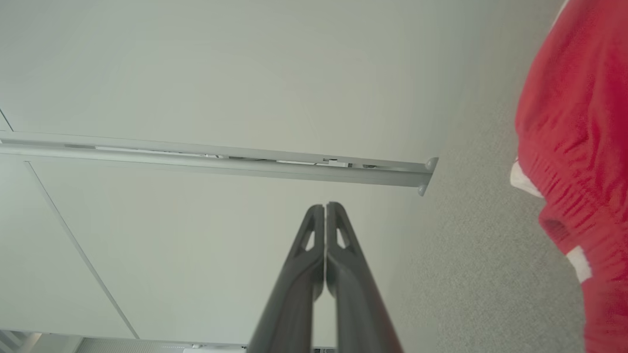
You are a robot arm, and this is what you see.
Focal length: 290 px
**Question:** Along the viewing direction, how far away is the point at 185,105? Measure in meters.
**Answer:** Roughly 0.659 meters from the viewpoint.

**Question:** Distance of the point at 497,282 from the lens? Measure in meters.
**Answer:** The point at 497,282 sits about 0.226 meters away.

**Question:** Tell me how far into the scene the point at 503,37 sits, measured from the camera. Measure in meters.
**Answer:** It's roughly 0.261 meters from the lens.

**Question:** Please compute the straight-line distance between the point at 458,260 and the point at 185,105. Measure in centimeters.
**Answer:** About 62.1 centimeters, straight-line.

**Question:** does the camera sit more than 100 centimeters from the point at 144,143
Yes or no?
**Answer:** No

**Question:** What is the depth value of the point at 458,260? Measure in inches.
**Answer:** It's about 11.4 inches away.

